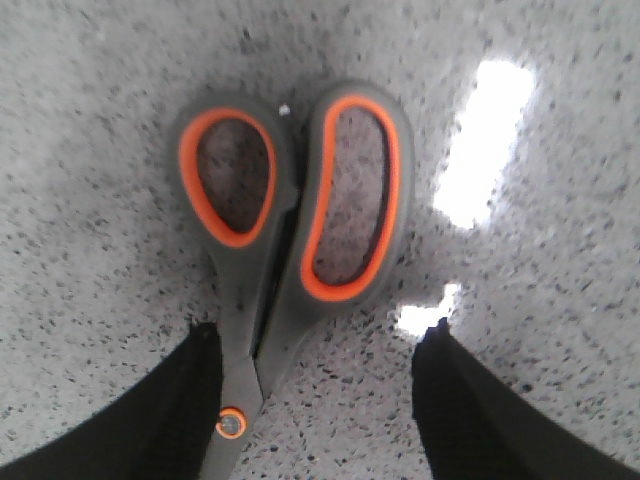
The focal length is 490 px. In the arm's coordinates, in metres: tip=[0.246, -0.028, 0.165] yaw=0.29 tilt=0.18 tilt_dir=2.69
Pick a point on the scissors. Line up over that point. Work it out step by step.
Scissors: at (274, 295)
Spot straight below the gripper: (334, 296)
Gap right in the picture: about -0.020 m
Gap up in the picture: about -0.003 m
Picture right, in the arm's axes = (cos(yaw), sin(yaw)) = (cos(0.29), sin(0.29)) = (0.958, 0.286)
Picture up, in the arm's axes = (-sin(yaw), cos(yaw)) = (-0.286, 0.958)
Move = gap right * picture right + gap up * picture up = -0.020 * (0.958, 0.286) + (-0.003) * (-0.286, 0.958) = (-0.018, -0.009) m
Goal = tip + move = (0.246, -0.028) + (-0.018, -0.009) = (0.228, -0.037) m
Length of the move = sqrt((-0.018)^2 + (-0.009)^2) = 0.02012 m
Lined up before the move (within 0.02 m)? 0.02012 >= 0.02, so no
